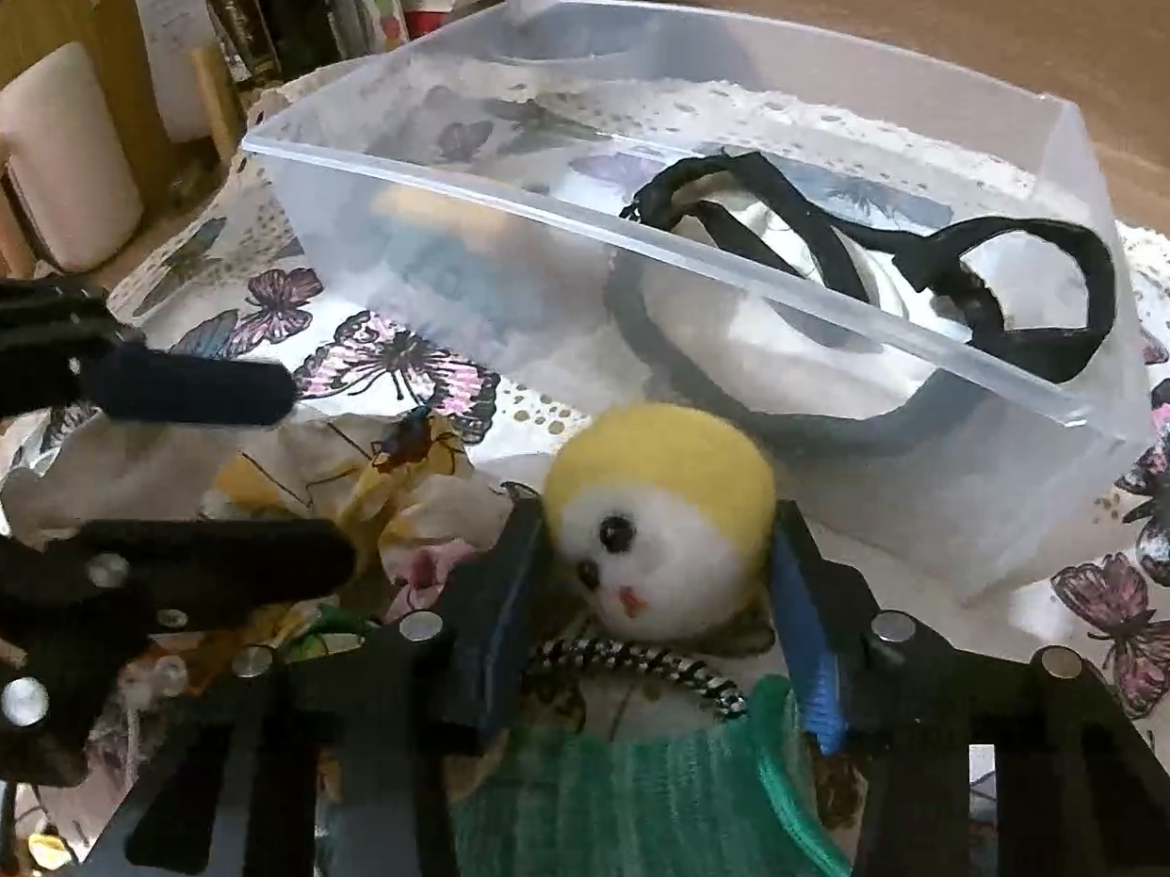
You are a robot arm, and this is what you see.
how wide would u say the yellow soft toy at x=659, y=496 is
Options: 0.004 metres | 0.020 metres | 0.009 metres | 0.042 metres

0.042 metres

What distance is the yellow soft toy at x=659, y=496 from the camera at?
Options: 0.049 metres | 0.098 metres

0.098 metres

